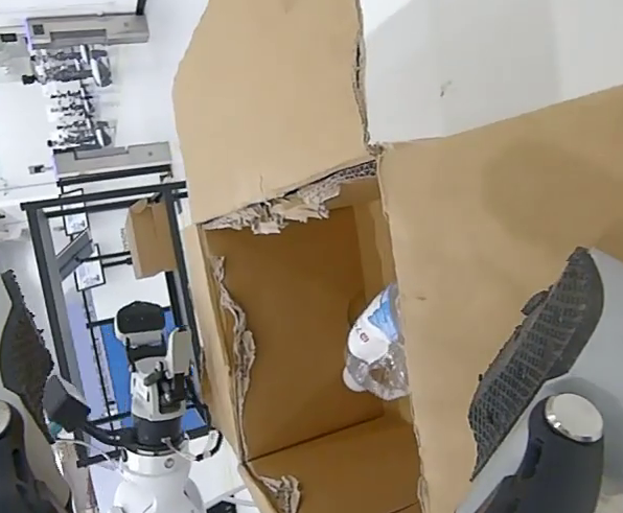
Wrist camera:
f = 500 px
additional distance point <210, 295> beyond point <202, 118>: 10.3 cm
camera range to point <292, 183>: 21.7 cm
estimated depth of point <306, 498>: 39.1 cm
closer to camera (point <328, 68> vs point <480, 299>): Point <480, 299>
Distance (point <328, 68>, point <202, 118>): 18.5 cm
